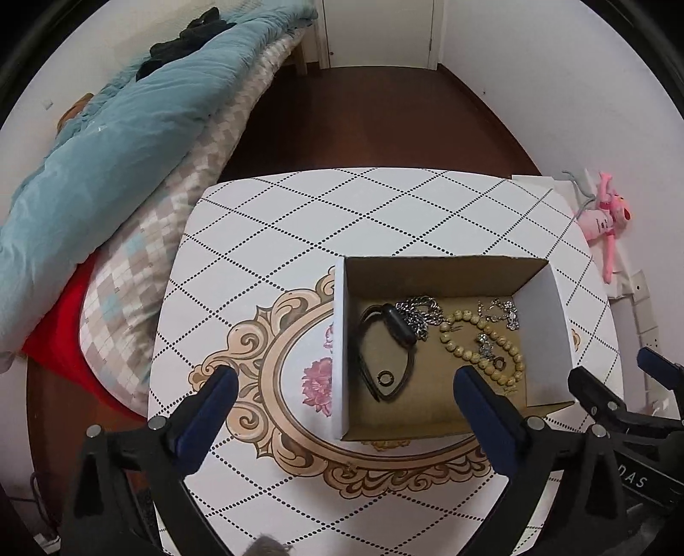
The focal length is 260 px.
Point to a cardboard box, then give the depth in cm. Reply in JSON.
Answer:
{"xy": [542, 334], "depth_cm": 17.5}

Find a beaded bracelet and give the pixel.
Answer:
[483, 347]

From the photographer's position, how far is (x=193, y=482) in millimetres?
169

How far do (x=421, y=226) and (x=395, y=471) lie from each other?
0.240 metres

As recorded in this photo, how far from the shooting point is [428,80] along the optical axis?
1.348m

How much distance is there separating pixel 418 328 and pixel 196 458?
0.190m

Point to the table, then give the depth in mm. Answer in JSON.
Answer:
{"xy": [385, 205], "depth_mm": 282}

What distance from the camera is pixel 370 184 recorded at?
29.8cm

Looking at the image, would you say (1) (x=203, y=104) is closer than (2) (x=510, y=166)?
Yes

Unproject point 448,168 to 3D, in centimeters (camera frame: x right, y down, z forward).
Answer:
(42.5, -49.6, 92.1)

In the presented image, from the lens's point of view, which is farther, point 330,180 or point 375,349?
point 330,180

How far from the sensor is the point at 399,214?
10.89 inches

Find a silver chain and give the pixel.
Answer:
(417,314)

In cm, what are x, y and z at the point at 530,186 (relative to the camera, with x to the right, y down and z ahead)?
(27.8, -15.4, 29.3)

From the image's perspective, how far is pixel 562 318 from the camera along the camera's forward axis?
0.150 meters

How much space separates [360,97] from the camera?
3.942 feet

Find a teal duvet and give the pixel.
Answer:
(107,150)

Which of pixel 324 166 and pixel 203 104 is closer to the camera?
pixel 203 104

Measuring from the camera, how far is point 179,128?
0.929ft

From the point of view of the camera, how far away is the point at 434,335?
219 millimetres

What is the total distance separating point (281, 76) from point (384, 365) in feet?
7.094

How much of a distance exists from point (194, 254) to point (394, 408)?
26.8 centimetres

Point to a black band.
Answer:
[387, 342]
